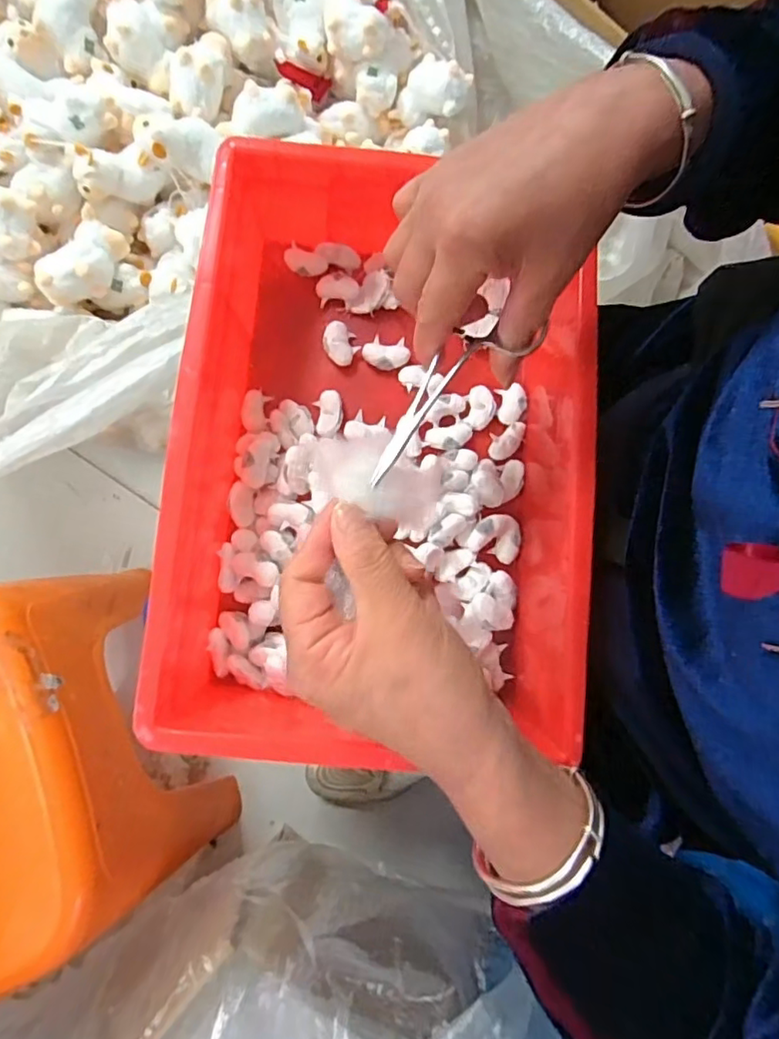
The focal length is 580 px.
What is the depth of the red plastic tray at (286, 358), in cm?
38.3
